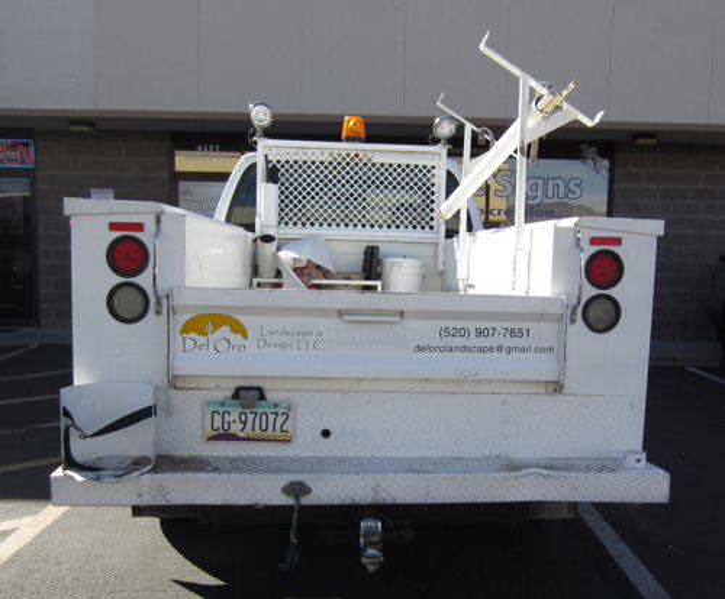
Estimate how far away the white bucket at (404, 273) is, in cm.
434.8
